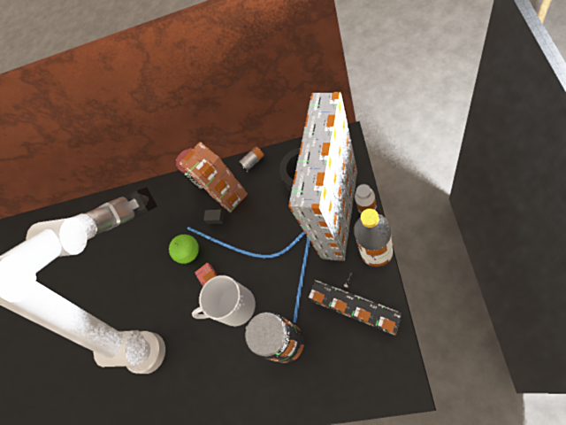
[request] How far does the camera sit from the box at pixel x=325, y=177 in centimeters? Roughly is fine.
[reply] 67 centimetres
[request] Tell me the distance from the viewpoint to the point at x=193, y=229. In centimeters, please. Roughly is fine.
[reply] 104 centimetres
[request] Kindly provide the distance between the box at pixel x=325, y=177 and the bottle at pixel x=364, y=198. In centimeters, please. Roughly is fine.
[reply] 23 centimetres
